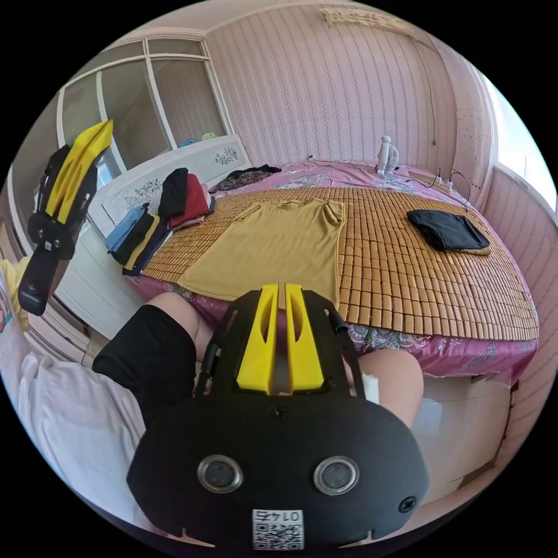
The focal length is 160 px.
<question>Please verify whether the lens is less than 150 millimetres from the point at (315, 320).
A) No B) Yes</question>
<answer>B</answer>
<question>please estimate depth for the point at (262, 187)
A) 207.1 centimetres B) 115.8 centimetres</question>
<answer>B</answer>
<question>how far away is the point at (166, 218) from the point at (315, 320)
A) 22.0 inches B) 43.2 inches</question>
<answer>B</answer>
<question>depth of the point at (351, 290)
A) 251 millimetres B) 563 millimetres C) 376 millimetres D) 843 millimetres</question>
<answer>C</answer>
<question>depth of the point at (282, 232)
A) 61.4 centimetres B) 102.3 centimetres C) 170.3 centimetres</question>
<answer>A</answer>
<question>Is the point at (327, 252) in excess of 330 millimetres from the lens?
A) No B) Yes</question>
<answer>B</answer>
